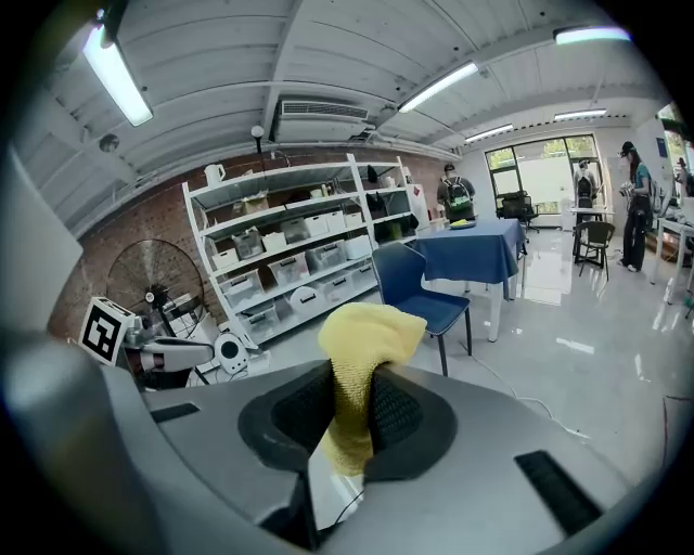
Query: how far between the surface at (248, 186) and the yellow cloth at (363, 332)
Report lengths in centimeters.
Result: Roughly 217.3 cm.
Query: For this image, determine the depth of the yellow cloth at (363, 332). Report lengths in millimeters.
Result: 108 mm, roughly.
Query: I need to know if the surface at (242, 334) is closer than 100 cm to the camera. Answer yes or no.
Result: no
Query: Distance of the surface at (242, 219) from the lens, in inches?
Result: It's about 56.5 in away.
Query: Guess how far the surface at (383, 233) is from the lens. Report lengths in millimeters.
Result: Around 2277 mm.
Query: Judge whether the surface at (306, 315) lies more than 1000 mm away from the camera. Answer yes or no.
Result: yes
